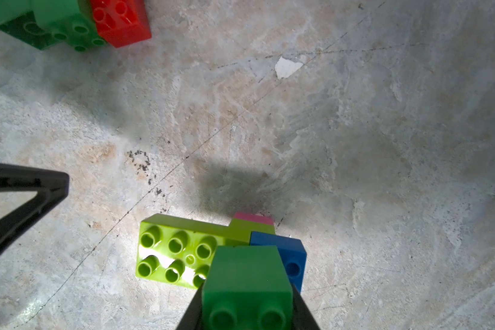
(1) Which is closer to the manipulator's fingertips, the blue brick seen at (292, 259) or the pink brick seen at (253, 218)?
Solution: closer: the blue brick
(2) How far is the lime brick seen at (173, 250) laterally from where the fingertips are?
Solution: Maybe 40mm to the left.
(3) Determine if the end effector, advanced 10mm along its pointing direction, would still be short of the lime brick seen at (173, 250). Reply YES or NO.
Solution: YES
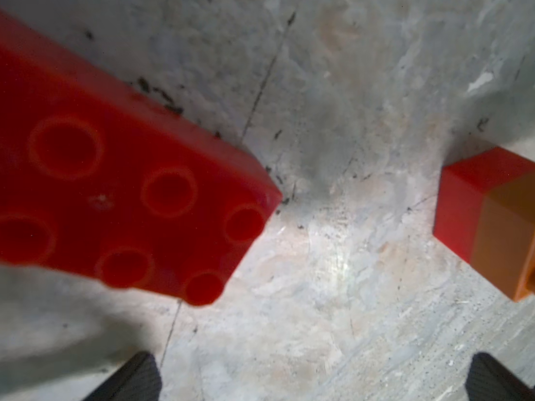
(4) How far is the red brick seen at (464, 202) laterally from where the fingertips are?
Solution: Maybe 56mm to the right.
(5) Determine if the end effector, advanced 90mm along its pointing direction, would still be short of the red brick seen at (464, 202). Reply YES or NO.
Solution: NO
